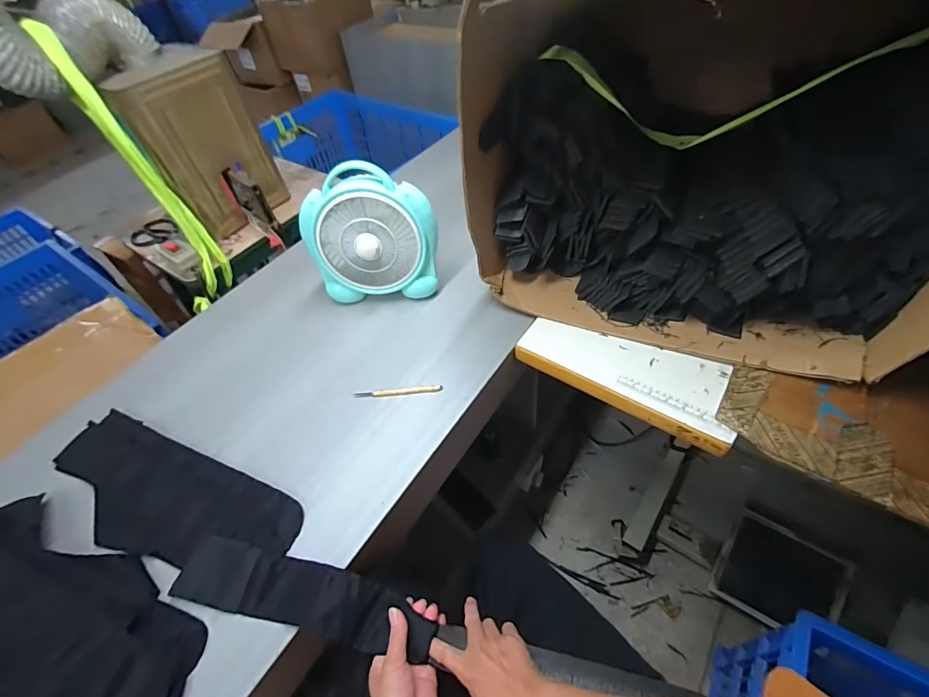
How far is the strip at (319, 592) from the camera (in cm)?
52.9
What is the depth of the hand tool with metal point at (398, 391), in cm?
72.3
